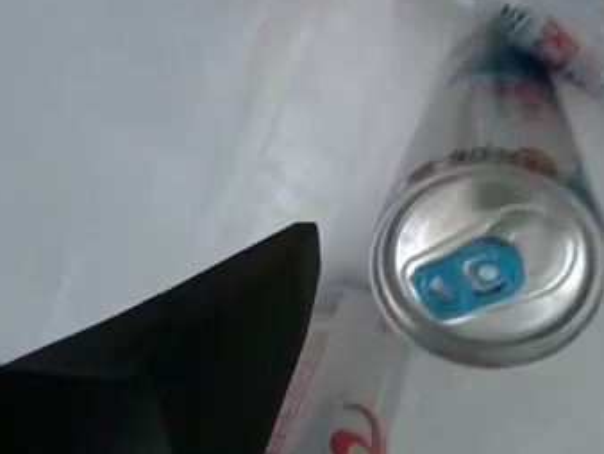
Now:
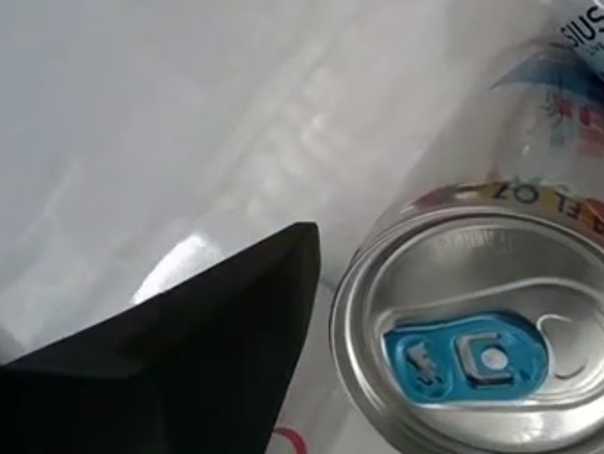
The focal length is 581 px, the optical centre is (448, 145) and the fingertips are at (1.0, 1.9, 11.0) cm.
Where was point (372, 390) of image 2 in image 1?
[413, 322]
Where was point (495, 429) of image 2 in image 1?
[502, 323]
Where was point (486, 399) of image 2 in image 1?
[490, 303]
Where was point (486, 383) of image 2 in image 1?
[487, 292]
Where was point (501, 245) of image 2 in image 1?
[474, 193]
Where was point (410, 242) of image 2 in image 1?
[411, 207]
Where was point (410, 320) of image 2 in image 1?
[424, 263]
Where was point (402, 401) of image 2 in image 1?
[435, 323]
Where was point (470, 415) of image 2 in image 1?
[483, 318]
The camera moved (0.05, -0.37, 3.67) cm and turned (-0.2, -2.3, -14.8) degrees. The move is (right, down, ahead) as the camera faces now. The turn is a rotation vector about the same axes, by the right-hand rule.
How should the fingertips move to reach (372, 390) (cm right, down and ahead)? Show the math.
Match in image 1: (413, 322)
Lens distortion: small
Corrected for the turn = (413, 322) rotated by (0.2, 2.3, 14.8) degrees = (393, 307)
Parallax in y = 307 - 390 = -83 px
Pixels from centre = 307 - 145 = 162 px
Depth = (focal length * move down - pixels from centre * move ahead) / parallax = (581 * (-0.37) - 162 * 3.67) / (-83) = (-214.97 - 594.54) / (-83) = -809.51 / (-83) = 9.8 cm
Right of the camera = (x - centre x) * depth / focal length = (372 - 448) * 9.8 / 581 = -1.3 cm
Down from the camera = (y - centre y) * depth / focal length = (390 - 145) * 9.8 / 581 = 4.1 cm
From the fingertips = (right, down, depth) - fingertips = (-1.3, 4.1, 9.8) - (1.0, 1.9, 11.0) = (-2.3, 2.2, -1.2) cm
If I closed now, would that point be between the fingertips? maybe
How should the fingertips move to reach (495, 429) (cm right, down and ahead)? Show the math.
Match in image 1: (502, 323)
Lens distortion: small
Corrected for the turn = (502, 323) rotated by (0.2, 2.3, 14.8) degrees = (478, 332)
Parallax in y = 332 - 429 = -97 px
Pixels from centre = 332 - 145 = 187 px
Depth = (focal length * move down - pixels from centre * move ahead) / parallax = (581 * (-0.37) - 187 * 3.67) / (-97) = (-214.97 - 686.29) / (-97) = -901.26 / (-97) = 9.3 cm
Right of the camera = (x - centre x) * depth / focal length = (495 - 448) * 9.3 / 581 = 0.8 cm
Down from the camera = (y - centre y) * depth / focal length = (429 - 145) * 9.3 / 581 = 4.5 cm
From the fingertips = (right, down, depth) - fingertips = (0.8, 4.5, 9.3) - (1.0, 1.9, 11.0) = (-0.2, 2.6, -1.7) cm
If I closed now, would that point be between the fingertips? no
